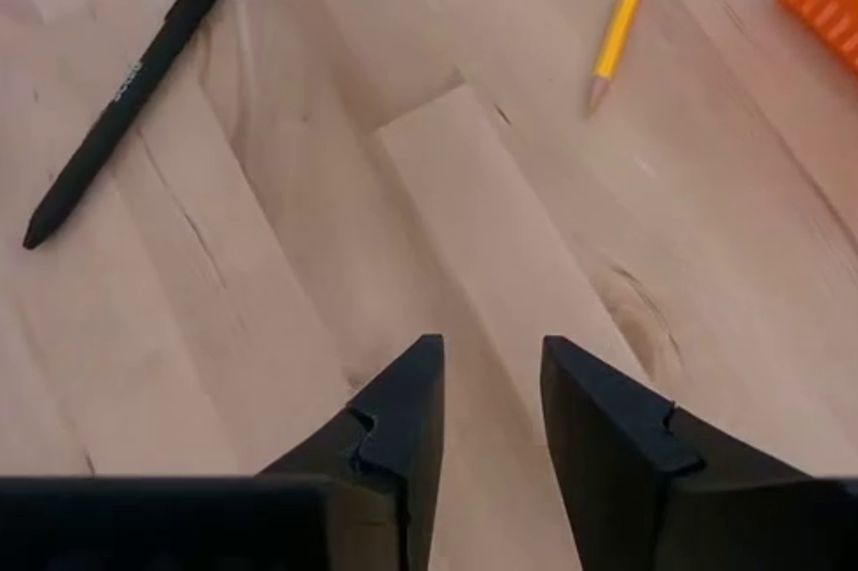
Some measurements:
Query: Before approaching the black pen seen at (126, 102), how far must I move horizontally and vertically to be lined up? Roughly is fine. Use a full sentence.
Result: Aligning the claw with the black pen seen at (126, 102) in the gripper frame takes 5 inches left and 1 inch up.
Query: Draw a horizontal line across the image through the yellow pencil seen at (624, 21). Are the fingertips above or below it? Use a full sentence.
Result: The fingertips appear below the yellow pencil seen at (624, 21) in the image.
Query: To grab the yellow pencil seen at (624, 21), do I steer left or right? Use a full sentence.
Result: Horizontally, the yellow pencil seen at (624, 21) is offset from the gripper to the right.
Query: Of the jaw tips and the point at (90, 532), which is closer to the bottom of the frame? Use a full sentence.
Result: The point at (90, 532) is closer to the bottom edge than the jaw tips.
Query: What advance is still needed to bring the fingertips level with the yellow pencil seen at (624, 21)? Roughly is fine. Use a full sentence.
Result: For the fingertips to be even with the yellow pencil seen at (624, 21), the arm must advance 6 inches.
